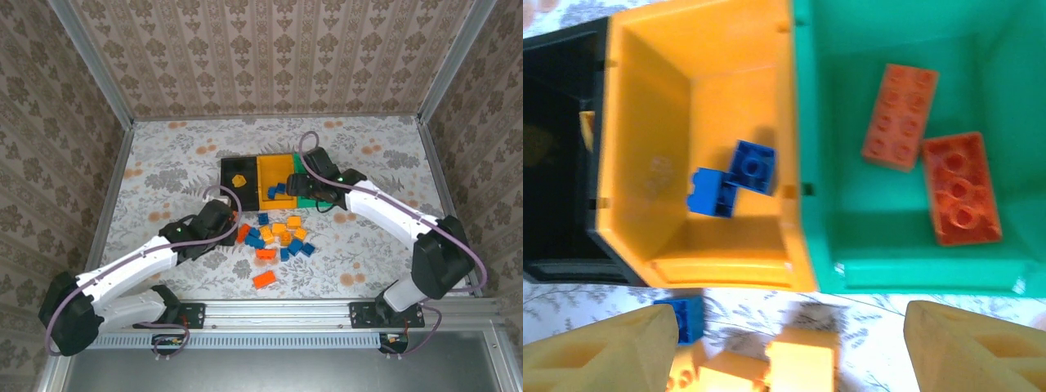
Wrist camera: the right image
Question: You're trying to reach the orange-yellow bin at (645, 82). Move left or right?
Answer: Left

Question: In which direction and by how much should the end effector translate sideways to align with the green bin at (1005, 65)? [inches]
Answer: Right 4.7 in

Question: What is the distance between the camera and the green bin at (1005, 65)? [inches]
Answer: 6.8 in

Question: In the wrist-mounted camera's picture, how far above or below the tool's aim does the green bin at (1005, 65) appear? [inches]
Answer: Up 2.5 in

Question: How much more forward travel do the fingers need to be level with the orange-yellow bin at (645, 82)? [inches]
Answer: 6.3 in

